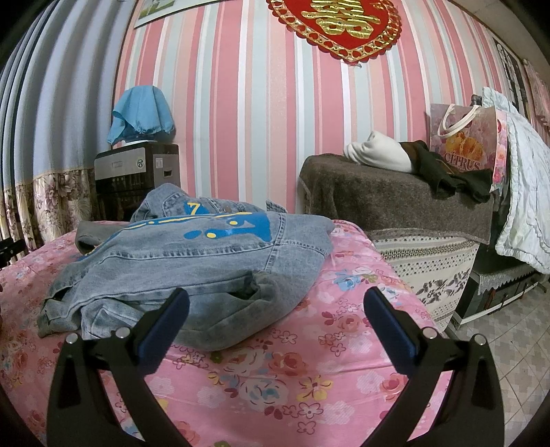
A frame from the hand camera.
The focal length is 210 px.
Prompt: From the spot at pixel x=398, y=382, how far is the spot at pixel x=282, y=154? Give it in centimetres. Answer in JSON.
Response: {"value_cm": 101.7}

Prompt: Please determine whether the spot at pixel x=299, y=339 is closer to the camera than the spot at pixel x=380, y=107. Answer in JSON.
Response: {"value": true}

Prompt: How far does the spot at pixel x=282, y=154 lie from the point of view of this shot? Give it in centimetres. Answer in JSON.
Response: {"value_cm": 101.2}

